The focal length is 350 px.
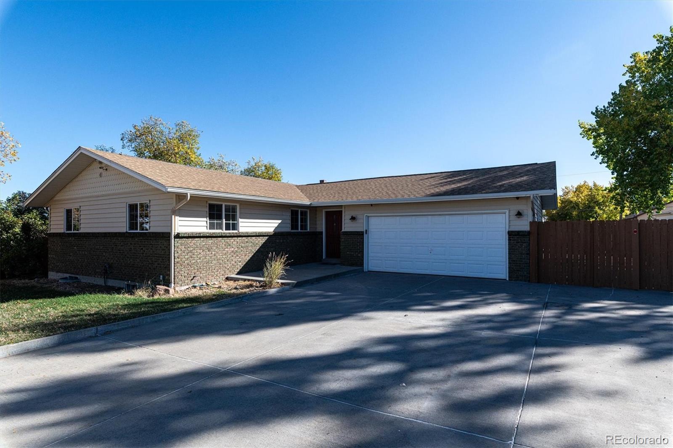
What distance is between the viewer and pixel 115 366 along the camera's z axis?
4.71 metres

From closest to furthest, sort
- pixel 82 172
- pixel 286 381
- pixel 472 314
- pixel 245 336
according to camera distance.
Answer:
pixel 286 381 → pixel 245 336 → pixel 472 314 → pixel 82 172

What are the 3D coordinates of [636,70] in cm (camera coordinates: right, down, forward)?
(1439, -737, 1677)

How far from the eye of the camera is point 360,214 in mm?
14617

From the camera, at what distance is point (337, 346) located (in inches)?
210

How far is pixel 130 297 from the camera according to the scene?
31.4 ft

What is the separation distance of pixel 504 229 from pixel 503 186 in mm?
1446

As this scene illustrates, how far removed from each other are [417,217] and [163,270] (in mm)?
8965

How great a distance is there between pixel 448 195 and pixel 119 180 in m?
11.6

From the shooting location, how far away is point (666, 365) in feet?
14.6

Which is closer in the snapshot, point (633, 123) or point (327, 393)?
point (327, 393)

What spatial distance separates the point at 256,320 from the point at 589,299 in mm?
8041

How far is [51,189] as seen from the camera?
1462 cm

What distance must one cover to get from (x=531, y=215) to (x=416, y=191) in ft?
13.4

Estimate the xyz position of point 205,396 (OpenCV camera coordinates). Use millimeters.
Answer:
(-1411, 1860, 3768)

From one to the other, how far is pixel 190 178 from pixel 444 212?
9090mm

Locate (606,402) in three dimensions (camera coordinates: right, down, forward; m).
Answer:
(2.72, 1.80, 3.52)

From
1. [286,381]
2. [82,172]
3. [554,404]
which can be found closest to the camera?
[554,404]

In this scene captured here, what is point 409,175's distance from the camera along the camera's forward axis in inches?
666

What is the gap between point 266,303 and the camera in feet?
28.3

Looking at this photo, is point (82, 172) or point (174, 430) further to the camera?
point (82, 172)

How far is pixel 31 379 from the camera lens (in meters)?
4.35
